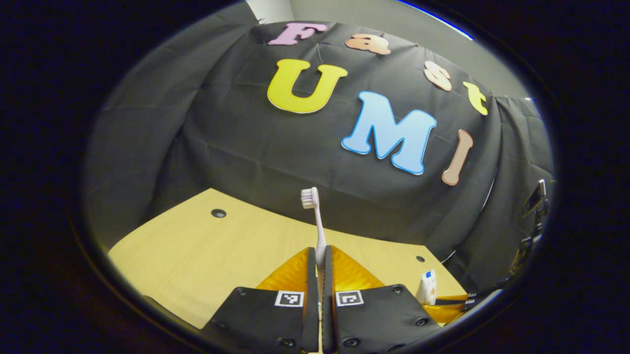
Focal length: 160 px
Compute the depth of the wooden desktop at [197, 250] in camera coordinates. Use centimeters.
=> 28.3cm or so.
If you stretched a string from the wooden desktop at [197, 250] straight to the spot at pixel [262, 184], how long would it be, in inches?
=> Around 16.7in, point to point.
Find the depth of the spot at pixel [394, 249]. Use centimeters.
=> Around 63.0cm.
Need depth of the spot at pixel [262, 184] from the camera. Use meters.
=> About 0.655m.
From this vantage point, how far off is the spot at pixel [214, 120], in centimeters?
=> The camera is 58.6cm from the spot at pixel [214, 120].
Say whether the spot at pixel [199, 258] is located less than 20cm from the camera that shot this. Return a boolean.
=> False
